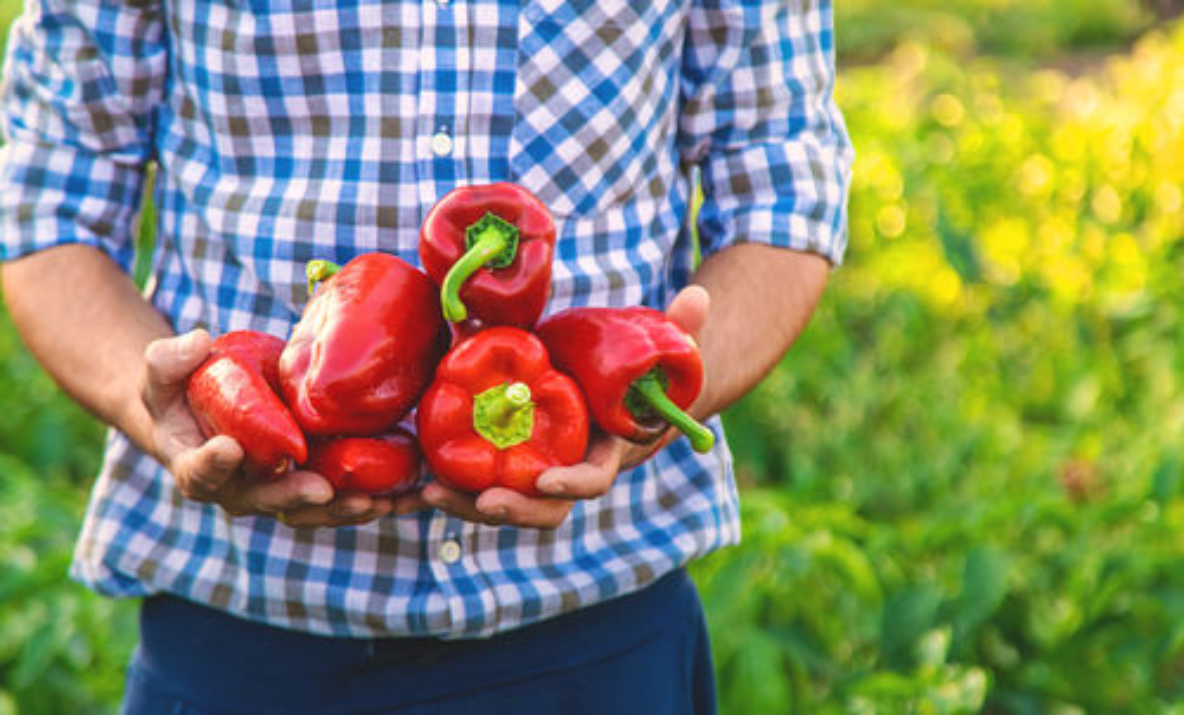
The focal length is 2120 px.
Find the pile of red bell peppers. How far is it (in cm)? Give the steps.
Location: (448, 363)
Edge pixels: (188, 391), (695, 344)
Apparent span = √((695 − 188)² + (391 − 344)²) = 509 px
Actual span ≈ 30.3 cm
Depth = focal length × actual span / apparent span = 2120 × 30.3 / 509 = 126.2 cm
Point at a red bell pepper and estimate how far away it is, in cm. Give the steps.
Location: (363, 346)
Edge pixels: (318, 434), (403, 261)
Apparent span = √((403 − 318)² + (434 − 261)²) = 193 px
Actual span ≈ 11.5 cm
Depth = focal length × actual span / apparent span = 2120 × 11.5 / 193 = 126.3 cm
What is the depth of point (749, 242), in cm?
143.2
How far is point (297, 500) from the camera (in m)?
1.221
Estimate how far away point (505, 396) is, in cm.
125.2
